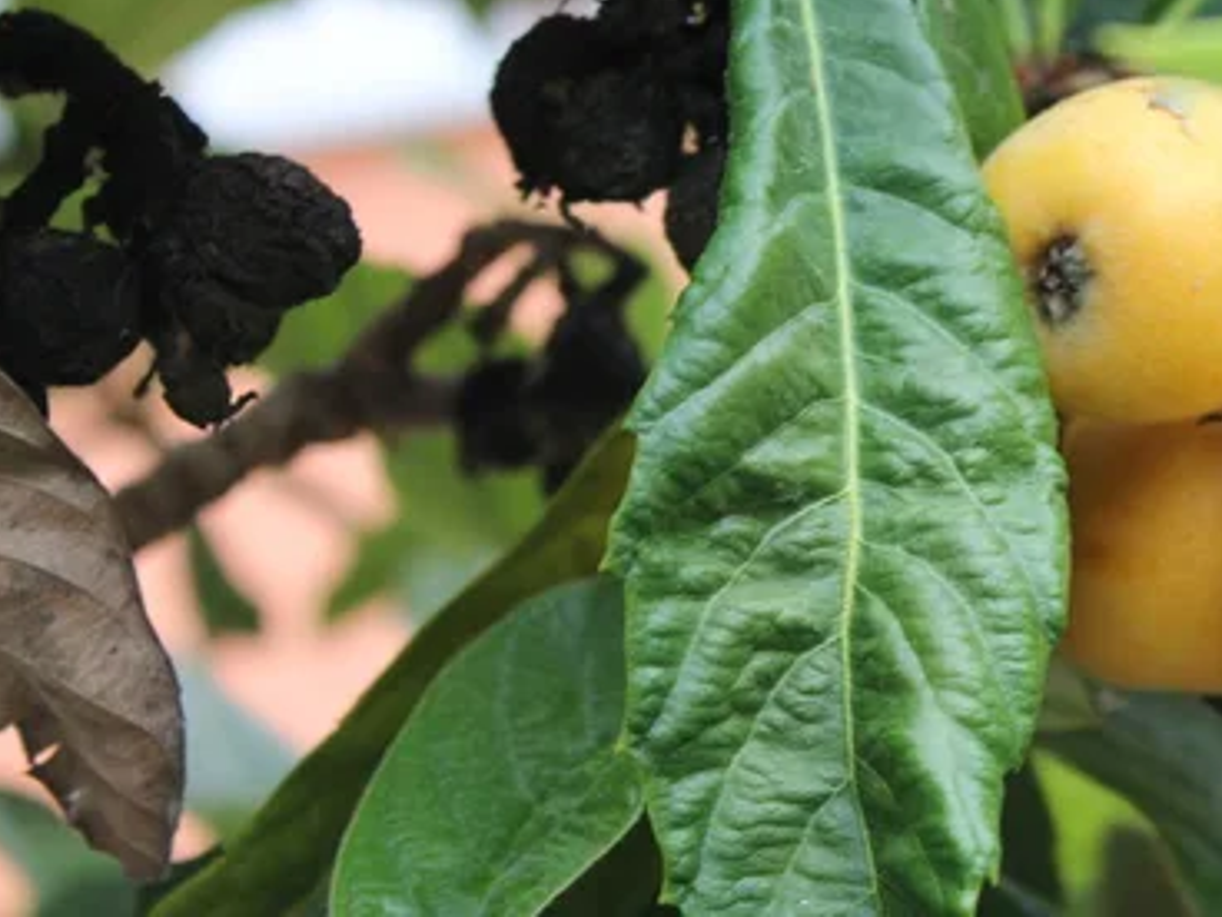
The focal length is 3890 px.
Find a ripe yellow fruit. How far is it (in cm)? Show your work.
Pixel: (1163, 244)
Edges: (1110, 84), (1220, 407)
Apparent size = √((1220 − 1110)² + (407 − 84)²) = 341 px
Physical size ≈ 3.7 cm
Depth = focal length × physical size / apparent size = 3890 × 3.7 / 341 = 42.2 cm
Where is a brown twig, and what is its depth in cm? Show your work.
Pixel: (333, 390)
Edges: (127, 536), (586, 230)
Apparent size = √((586 − 127)² + (536 − 230)²) = 552 px
Physical size ≈ 8.3 cm
Depth = focal length × physical size / apparent size = 3890 × 8.3 / 552 = 58.5 cm
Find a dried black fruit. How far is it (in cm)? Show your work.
Pixel: (240, 264)
Edges: (161, 377), (307, 171)
Apparent size = √((307 − 161)² + (377 − 171)²) = 252 px
Physical size ≈ 2.9 cm
Depth = focal length × physical size / apparent size = 3890 × 2.9 / 252 = 44.8 cm
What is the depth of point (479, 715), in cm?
43.9
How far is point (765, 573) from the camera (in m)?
0.41
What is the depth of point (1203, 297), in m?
0.42
